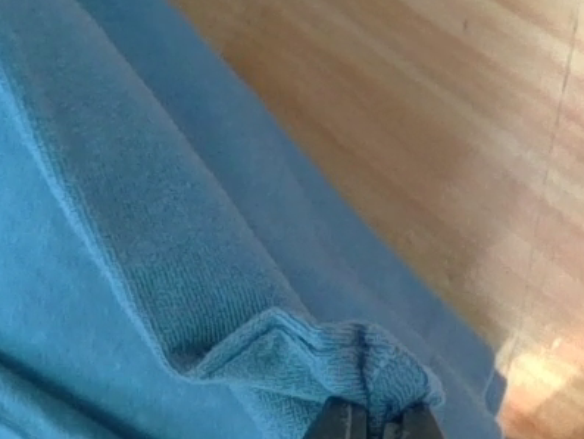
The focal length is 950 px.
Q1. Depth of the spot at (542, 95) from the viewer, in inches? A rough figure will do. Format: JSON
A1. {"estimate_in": 9}

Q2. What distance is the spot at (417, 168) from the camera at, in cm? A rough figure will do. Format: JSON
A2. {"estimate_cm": 24}

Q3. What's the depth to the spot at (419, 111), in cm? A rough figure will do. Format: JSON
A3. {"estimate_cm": 23}

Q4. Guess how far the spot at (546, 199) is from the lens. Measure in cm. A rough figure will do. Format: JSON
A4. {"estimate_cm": 24}

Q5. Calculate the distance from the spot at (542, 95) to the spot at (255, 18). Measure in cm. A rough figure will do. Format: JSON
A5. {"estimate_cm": 7}

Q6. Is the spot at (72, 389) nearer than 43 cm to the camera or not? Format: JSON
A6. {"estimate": true}

